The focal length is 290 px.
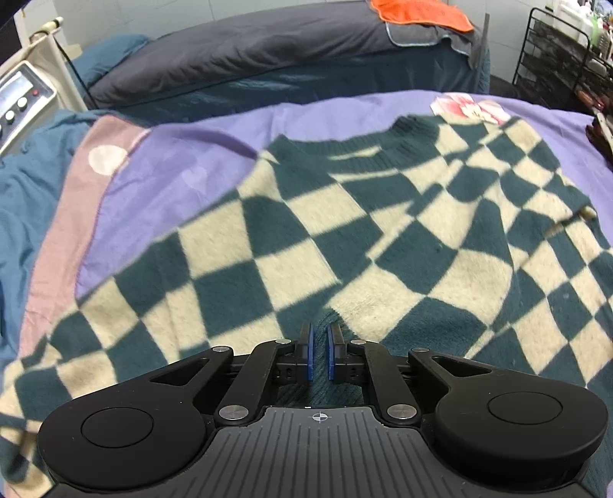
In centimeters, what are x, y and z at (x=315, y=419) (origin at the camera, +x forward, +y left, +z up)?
(6.0, 0.0, -3.7)

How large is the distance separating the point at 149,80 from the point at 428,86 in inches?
35.21

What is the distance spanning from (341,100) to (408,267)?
29.1cm

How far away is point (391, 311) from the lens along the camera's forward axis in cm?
17.5

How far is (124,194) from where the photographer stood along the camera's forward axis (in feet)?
0.95

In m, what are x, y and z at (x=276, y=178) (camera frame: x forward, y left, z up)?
(0.253, 0.036, 0.075)

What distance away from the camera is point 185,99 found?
0.78 metres

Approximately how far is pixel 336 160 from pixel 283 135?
0.07 meters

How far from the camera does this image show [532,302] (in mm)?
186

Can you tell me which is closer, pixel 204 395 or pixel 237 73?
pixel 204 395

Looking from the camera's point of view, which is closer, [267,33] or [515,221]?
[515,221]

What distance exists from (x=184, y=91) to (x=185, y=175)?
2.304ft

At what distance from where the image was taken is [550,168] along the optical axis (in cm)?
25.8

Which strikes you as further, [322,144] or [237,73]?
[237,73]

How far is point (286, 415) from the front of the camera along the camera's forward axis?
61mm

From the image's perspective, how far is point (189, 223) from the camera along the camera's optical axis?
0.21 metres

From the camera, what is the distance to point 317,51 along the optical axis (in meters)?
0.64
